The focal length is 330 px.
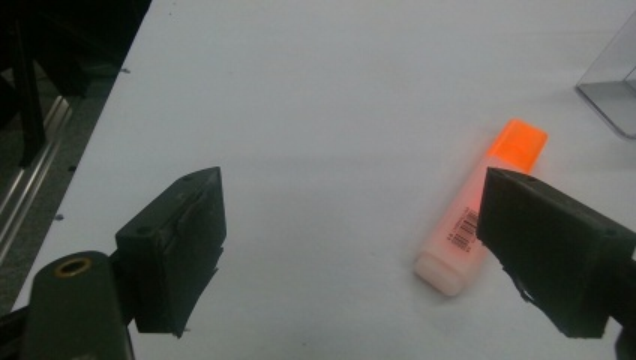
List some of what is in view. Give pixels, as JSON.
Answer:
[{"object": "highlighter", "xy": [480, 203]}]

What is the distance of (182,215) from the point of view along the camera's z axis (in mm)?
73

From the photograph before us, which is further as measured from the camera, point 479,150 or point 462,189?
point 479,150

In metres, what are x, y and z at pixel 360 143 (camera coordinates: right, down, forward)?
(0.028, -0.022, 0.202)

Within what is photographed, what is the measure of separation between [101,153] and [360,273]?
0.16 m

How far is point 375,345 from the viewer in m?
0.13

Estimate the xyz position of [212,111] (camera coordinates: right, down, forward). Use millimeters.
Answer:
(-69, -45, 214)

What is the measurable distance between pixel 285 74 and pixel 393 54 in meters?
0.09

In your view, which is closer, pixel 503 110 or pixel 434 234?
pixel 434 234

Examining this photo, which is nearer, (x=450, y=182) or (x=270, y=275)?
(x=270, y=275)

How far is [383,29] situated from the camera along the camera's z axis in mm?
285

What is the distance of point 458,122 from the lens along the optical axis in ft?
0.71

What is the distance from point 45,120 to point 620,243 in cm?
132.1

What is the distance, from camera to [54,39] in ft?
3.38

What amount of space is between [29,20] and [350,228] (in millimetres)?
1286

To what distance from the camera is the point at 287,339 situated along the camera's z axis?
13.4 cm

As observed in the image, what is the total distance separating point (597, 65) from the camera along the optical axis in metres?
0.23

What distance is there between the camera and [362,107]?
0.727 ft
